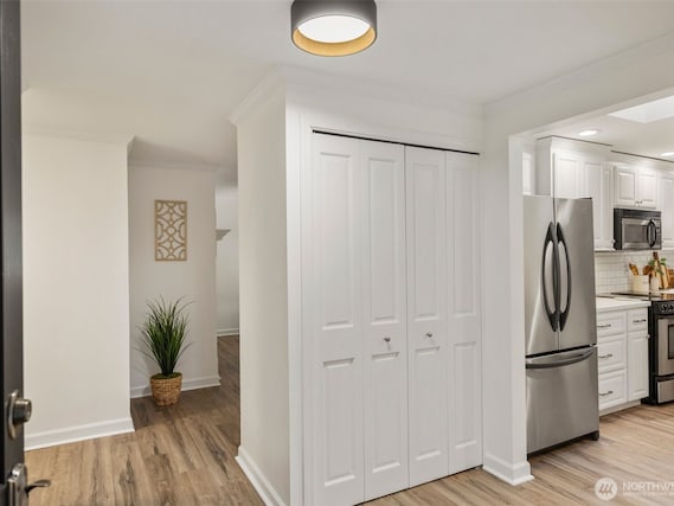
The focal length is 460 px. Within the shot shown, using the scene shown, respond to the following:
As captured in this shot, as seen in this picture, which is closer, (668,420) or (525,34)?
(525,34)

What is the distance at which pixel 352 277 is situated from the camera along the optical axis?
99.5 inches

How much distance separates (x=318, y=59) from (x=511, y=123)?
4.37 feet

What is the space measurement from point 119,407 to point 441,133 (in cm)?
323

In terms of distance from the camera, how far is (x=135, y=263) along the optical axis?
4.59 meters

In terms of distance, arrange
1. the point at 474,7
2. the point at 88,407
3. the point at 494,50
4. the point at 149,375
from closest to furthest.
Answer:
1. the point at 474,7
2. the point at 494,50
3. the point at 88,407
4. the point at 149,375

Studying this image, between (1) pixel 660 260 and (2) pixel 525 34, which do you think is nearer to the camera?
(2) pixel 525 34

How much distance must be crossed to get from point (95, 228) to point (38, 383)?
4.05 ft

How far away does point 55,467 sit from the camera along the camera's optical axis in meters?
3.03

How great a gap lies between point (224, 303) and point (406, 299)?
6.58m

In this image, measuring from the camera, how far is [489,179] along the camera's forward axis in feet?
9.82

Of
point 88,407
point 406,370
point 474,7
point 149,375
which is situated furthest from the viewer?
point 149,375

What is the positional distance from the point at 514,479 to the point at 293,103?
258cm

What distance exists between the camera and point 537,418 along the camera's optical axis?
10.3 ft

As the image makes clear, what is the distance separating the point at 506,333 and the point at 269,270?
1.54m

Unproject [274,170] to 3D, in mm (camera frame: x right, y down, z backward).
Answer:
(-344, -453, -2480)

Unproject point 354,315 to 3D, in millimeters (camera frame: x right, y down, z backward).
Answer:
(97, 349, -2533)

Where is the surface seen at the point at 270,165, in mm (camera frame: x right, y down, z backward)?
(-371, -488, -2530)

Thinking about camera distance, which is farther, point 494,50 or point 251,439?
point 251,439

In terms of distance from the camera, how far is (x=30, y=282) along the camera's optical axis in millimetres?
3334

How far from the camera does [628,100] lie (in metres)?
2.28

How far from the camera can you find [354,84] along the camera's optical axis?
2.52 metres

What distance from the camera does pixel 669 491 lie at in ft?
8.98
